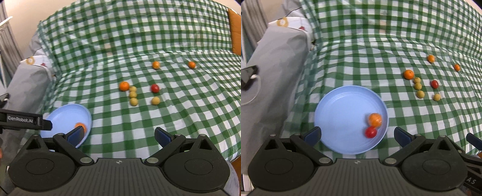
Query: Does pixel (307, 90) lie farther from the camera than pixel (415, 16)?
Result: No
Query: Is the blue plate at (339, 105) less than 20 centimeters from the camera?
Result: No
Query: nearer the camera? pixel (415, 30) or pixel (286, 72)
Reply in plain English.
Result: Going with pixel (286, 72).
